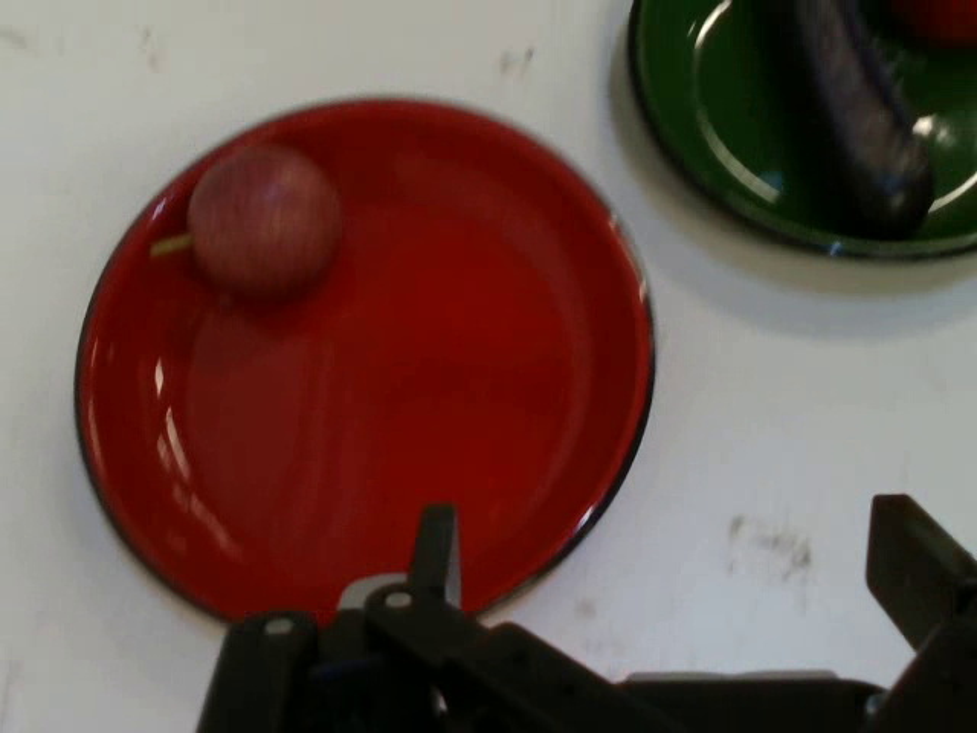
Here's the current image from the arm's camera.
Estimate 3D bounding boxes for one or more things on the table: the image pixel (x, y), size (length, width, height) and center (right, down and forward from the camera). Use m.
- red plate: [477, 338]; [0.239, 0.228, 0.035]; [-0.054, -0.009, 0.413] m

